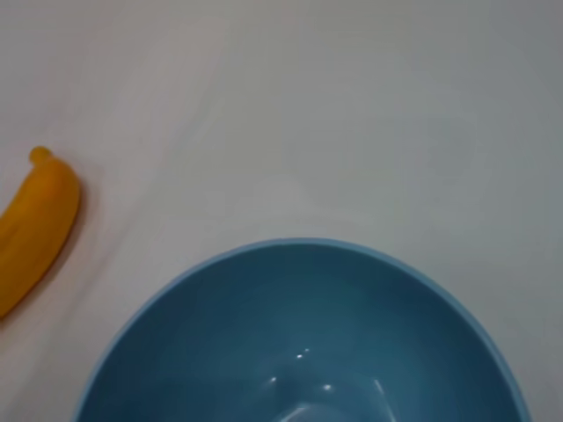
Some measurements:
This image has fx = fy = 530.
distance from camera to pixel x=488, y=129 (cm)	30.8
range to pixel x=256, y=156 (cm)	34.6
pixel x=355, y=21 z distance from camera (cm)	39.3
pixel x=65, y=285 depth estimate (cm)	33.0
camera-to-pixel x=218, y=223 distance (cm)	32.3
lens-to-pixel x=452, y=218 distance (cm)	28.2
